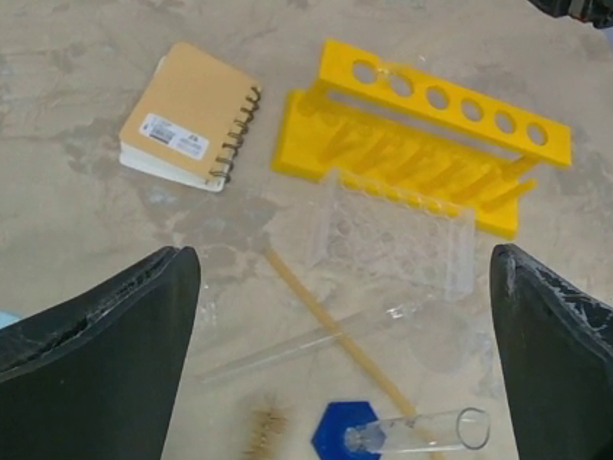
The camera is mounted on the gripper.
Relative to the camera, the spiral notebook sits at a depth of 48.1 cm.
The width across the spiral notebook works out to 8.3 cm.
